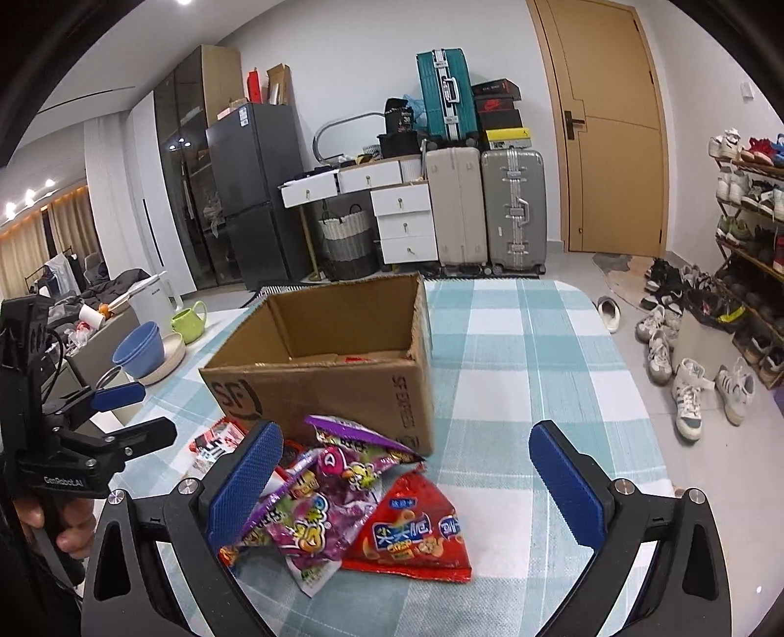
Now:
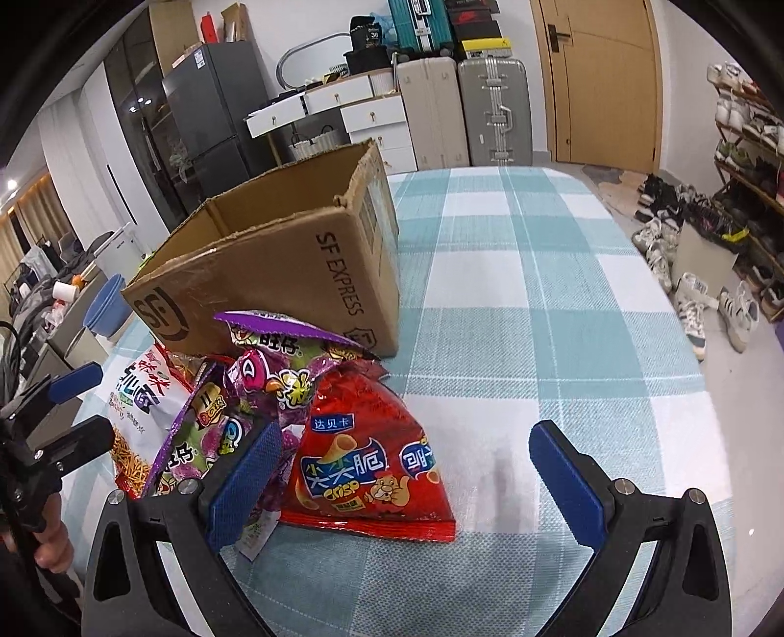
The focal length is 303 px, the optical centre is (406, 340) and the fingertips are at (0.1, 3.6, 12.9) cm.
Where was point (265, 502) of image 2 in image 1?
[331, 553]
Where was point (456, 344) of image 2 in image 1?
[476, 448]
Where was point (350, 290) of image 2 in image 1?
[408, 412]
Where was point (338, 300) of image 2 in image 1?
[397, 417]
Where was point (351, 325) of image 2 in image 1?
[403, 433]
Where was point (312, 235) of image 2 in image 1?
[389, 376]
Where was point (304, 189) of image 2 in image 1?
[364, 315]
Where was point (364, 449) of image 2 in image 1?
[417, 519]
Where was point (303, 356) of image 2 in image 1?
[368, 453]
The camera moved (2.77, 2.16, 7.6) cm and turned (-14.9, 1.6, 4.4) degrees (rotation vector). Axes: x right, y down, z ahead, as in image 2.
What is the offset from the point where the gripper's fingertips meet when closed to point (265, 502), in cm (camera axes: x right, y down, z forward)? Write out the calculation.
In image 1: (331, 553)
Lens distortion: too large to triangulate
Depth by eye ≈ 14.0 cm
Right of the camera ≈ -7.9 cm
Down from the camera ≈ 9.1 cm
From the fingertips = (right, down, depth) - fingertips = (-7.9, 9.1, 14.0) - (0.1, 3.6, 12.9) = (-8.0, 5.5, 1.1) cm
Would closing now pinch that exact spot? no
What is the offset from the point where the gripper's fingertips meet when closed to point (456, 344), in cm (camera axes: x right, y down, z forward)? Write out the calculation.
In image 1: (476, 448)
Lens distortion: too large to triangulate
Depth by eye ≈ 20.7 cm
Right of the camera = (x - centre x) × depth / focal length = (456 - 406) × 20.7 / 303 = 3.4 cm
Down from the camera = (y - centre y) × depth / focal length = (344 - 340) × 20.7 / 303 = 0.3 cm
From the fingertips = (right, down, depth) - fingertips = (3.4, 0.3, 20.7) - (0.1, 3.6, 12.9) = (3.3, -3.3, 7.8) cm
Would closing now pinch that exact spot? no
